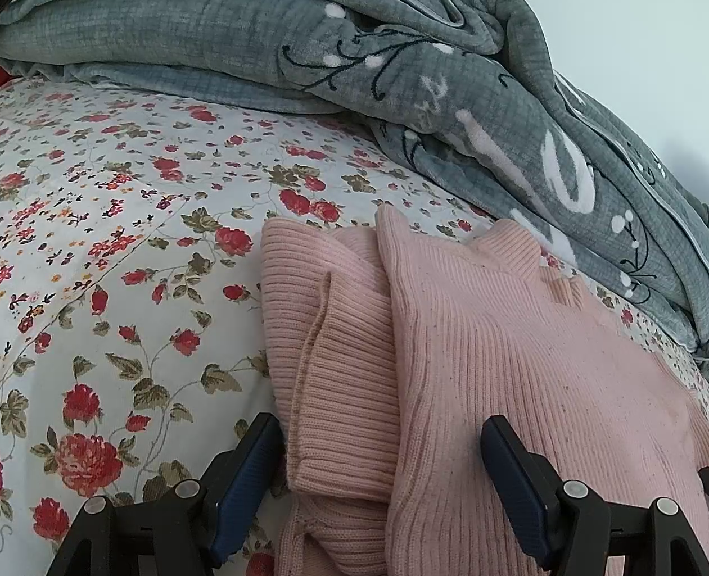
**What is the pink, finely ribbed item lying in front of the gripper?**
A folded knit garment

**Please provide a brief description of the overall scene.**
A folded pink ribbed garment lies on a white fabric surface printed with red flowers and green leaves. A bunched grey blanket with white and dark markings lies behind it, in front of a pale wall. Two dark gripper fingers are visible at the bottom of the view.

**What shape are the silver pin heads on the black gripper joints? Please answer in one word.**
Round

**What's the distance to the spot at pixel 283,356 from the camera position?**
Close to 4.4 inches.

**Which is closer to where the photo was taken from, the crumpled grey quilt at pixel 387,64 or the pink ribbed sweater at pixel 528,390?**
Should be the pink ribbed sweater.

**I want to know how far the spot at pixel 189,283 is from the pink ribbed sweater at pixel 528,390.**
Close to 5.8 inches.

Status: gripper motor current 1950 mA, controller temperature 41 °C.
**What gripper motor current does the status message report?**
The reported gripper motor current is 1950 mA.

